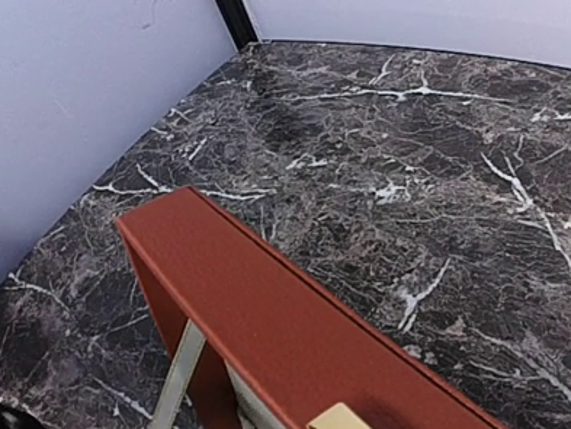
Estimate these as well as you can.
Question: point (x=23, y=231) or point (x=99, y=294) nearer to camera
Answer: point (x=99, y=294)

Question: What's the camera's distance to point (x=528, y=269)?
Answer: 33.0 cm

Question: Measure point (x=87, y=313) to point (x=99, y=294), straight line.
Answer: 2.3 cm

Question: So how far away from us is point (x=108, y=205) in this picture?
Answer: 58.8 cm

Question: Please tell me the depth of point (x=330, y=147) as seen from the camera.
Answer: 51.1 cm

Question: Which is closer: point (x=455, y=34), point (x=87, y=313)?
Answer: point (x=87, y=313)

Question: Tell me the distance between point (x=330, y=147) and point (x=455, y=34).
Answer: 24.0 cm

